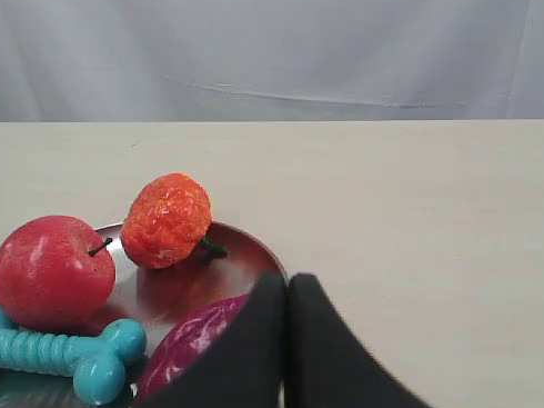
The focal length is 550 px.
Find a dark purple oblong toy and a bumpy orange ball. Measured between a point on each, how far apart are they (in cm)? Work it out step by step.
Dark purple oblong toy: at (192, 337), depth ~ 34.1 cm
Bumpy orange ball: at (167, 220), depth ~ 42.5 cm
Offset in the image plane ~ 7.3 cm
Depth offset = 42.5 - 34.1 = 8.4 cm
Total distance = sqrt(offset in the image plane**2 + depth offset**2) = sqrt(7.3**2 + 8.4**2) = 11.1 cm
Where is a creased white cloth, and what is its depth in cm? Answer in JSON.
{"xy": [275, 21], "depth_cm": 94.5}
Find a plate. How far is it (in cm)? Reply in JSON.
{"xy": [170, 289], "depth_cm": 43.6}
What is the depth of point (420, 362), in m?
0.347
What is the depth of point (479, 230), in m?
0.464
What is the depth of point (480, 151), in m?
0.585
